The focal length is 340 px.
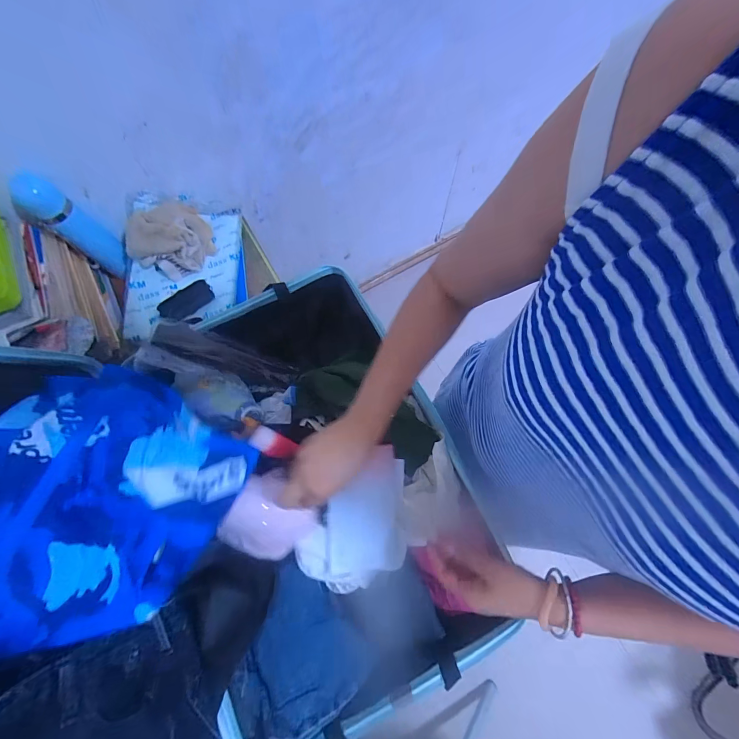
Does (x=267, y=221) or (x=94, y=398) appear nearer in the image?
(x=94, y=398)

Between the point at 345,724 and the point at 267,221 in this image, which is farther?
the point at 267,221

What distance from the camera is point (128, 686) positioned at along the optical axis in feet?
1.34

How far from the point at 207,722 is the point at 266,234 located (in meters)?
1.01

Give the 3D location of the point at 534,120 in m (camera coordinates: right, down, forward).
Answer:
(0.594, -0.899, 1.229)

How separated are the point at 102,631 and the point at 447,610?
1.477 feet

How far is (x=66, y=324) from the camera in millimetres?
585

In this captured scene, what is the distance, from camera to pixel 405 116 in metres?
0.88

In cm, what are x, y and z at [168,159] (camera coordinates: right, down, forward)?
(-42.2, -44.1, 71.6)

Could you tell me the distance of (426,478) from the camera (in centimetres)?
53.2

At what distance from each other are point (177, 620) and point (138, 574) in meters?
0.12

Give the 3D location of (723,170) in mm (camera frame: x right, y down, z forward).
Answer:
(143, -81, 138)

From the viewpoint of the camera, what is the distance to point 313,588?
51.7cm

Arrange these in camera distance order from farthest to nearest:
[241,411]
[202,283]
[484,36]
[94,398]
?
[484,36], [202,283], [241,411], [94,398]

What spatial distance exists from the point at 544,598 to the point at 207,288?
752 mm

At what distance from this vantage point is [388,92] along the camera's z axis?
0.77 metres

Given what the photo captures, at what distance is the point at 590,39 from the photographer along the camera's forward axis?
103.4 centimetres

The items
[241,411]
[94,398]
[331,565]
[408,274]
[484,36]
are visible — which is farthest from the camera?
[408,274]

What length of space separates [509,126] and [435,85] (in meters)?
0.48

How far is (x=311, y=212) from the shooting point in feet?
3.45

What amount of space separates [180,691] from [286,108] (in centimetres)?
100.3

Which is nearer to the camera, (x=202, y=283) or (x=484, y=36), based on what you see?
(x=202, y=283)

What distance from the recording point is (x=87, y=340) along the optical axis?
0.57 meters
